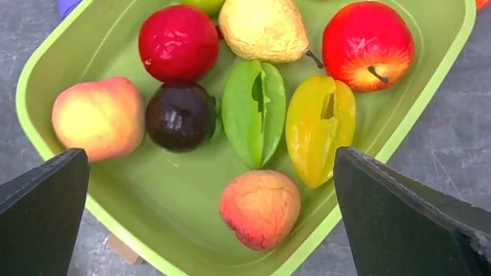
Would a block dropped immediately to the image-right of the deep red apple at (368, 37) crowd the space between the deep red apple and the pink-orange peach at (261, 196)?
Answer: no
In image coordinates where y increases downward, which object has the bigger y value: the deep red apple or the pink-orange peach?
Answer: the pink-orange peach
Does moving the tray at (157, 188) to the image centre require increasing its x-coordinate?
Answer: yes
Reading the picture as a north-up map, is the pink-orange peach further south than the deep red apple?
Answer: yes
A lid slides in horizontally and hides the pink-orange peach only after hiding the deep red apple. From which side of the image does it enter: right or left?
Answer: right
